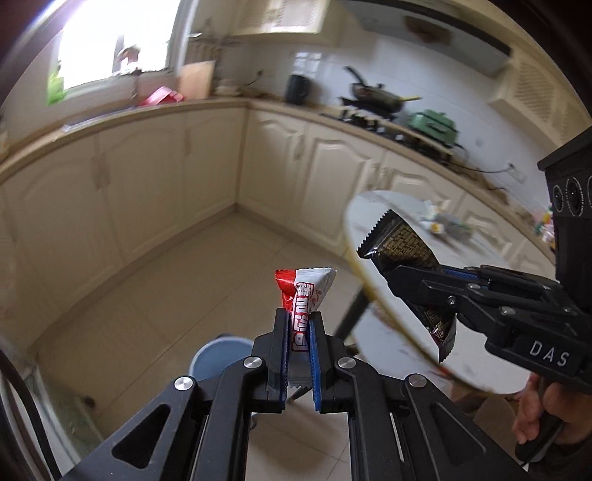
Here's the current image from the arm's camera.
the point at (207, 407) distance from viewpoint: 6.4 cm
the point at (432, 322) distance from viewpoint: 13.5 cm
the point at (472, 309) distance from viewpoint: 9.4 cm
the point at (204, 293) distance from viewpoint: 105.1 cm
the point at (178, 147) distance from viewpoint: 89.7 cm
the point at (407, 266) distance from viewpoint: 13.5 cm
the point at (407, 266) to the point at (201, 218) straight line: 137.8 cm
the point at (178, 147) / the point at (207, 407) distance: 113.9 cm
